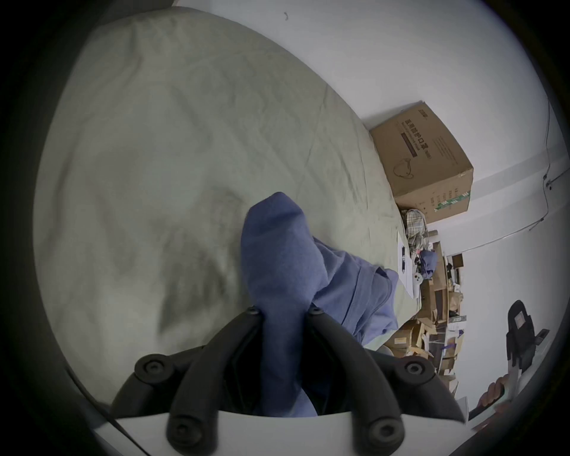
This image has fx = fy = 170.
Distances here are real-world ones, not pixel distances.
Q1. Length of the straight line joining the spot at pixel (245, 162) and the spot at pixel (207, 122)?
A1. approximately 7.1 centimetres

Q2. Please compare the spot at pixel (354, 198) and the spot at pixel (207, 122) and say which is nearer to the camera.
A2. the spot at pixel (207, 122)

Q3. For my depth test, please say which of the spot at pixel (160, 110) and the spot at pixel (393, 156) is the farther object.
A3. the spot at pixel (393, 156)

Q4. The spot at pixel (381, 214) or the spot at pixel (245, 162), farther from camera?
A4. the spot at pixel (381, 214)

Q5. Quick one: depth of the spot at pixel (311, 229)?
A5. approximately 23.2 centimetres

